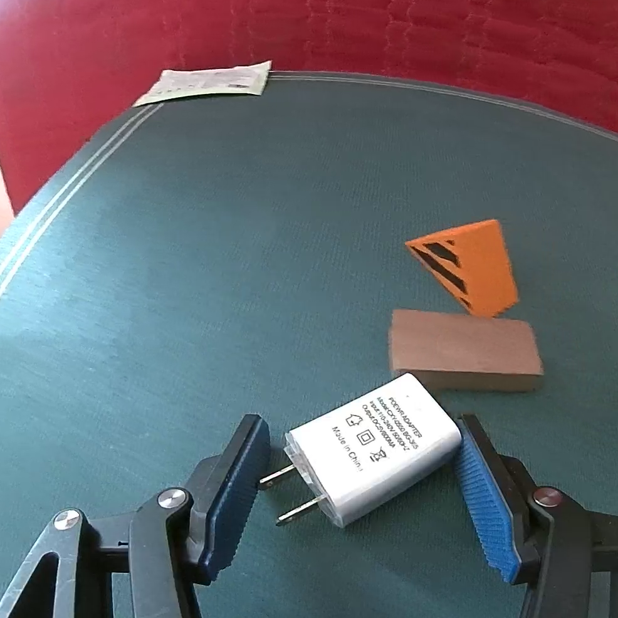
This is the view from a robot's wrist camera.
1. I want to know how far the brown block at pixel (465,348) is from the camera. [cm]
14.2 centimeters
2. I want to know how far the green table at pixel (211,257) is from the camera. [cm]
17.9 centimeters
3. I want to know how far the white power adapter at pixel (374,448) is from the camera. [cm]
10.1 centimeters
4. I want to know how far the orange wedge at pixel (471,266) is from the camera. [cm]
16.5 centimeters
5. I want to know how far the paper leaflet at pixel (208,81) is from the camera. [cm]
34.7 centimeters
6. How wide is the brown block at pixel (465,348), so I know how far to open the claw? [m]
0.030 meters
